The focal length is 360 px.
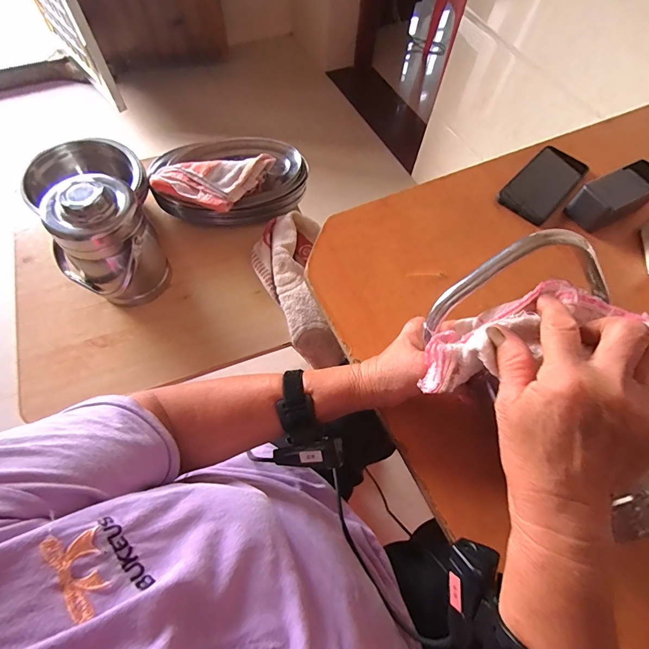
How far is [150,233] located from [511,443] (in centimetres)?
60.2

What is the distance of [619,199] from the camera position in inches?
19.69

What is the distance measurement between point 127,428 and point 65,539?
0.116 meters

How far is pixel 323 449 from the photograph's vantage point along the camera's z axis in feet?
1.225

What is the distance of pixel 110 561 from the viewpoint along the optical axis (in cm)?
19.1

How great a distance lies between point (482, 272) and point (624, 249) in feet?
1.268

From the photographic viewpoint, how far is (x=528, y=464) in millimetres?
231

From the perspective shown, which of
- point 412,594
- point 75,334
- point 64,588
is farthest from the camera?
point 75,334

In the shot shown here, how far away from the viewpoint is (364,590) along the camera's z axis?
322mm

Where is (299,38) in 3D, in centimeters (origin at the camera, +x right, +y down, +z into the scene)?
(-11.2, -129.1, 163.7)

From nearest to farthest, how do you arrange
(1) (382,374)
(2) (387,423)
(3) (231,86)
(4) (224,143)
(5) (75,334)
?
1. (1) (382,374)
2. (2) (387,423)
3. (5) (75,334)
4. (4) (224,143)
5. (3) (231,86)

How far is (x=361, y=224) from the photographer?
0.510 meters

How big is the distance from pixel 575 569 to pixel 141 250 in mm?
634

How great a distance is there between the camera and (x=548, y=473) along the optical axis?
0.223 m

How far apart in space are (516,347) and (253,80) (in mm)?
1872

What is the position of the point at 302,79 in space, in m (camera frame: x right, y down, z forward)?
(-0.102, -1.139, 1.681)

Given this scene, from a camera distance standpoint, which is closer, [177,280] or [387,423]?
[387,423]

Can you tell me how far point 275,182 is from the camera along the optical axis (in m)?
0.775

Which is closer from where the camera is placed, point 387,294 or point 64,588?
point 64,588

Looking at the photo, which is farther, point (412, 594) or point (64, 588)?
point (412, 594)

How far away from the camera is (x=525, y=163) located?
56.7 centimetres

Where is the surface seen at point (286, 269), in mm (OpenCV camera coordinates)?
(-74, -105, 699)
